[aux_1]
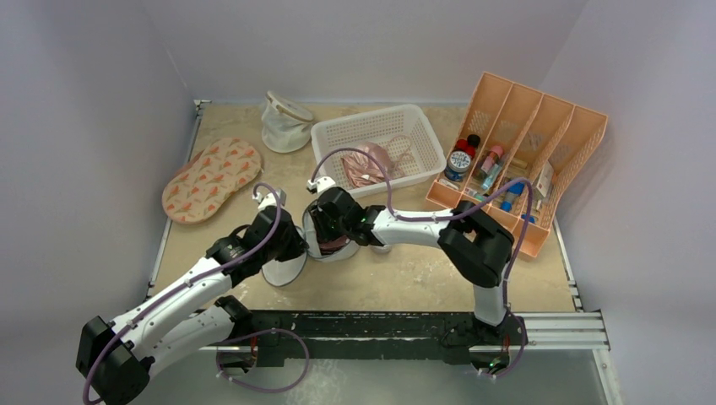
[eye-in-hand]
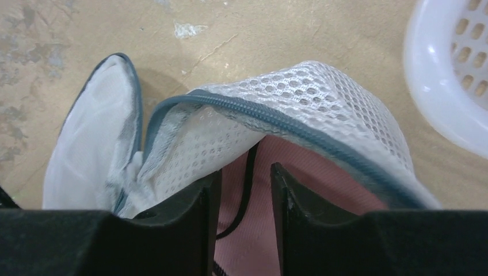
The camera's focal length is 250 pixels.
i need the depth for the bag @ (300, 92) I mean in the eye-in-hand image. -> Looks like 10.4 centimeters.
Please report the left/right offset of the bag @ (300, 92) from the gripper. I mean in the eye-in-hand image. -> It's 2.3 centimeters right.
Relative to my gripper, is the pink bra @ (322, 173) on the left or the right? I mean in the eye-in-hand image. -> From what I can see, right.
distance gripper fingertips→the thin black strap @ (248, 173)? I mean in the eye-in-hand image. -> That's about 2.8 centimeters.
